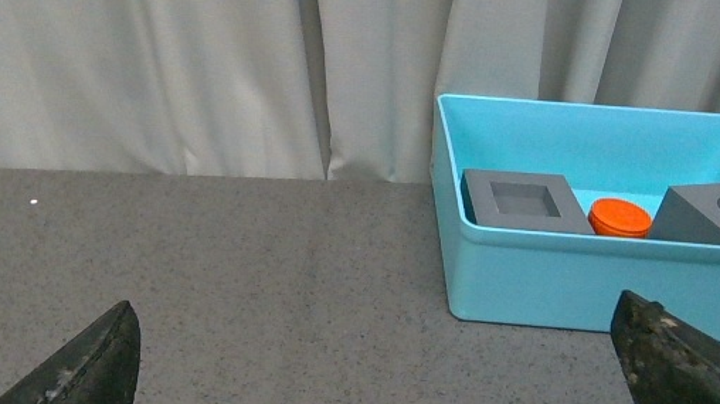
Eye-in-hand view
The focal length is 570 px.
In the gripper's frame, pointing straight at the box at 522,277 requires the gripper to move down.
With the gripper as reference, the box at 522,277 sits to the right.
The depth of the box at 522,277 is 43.2 centimeters.
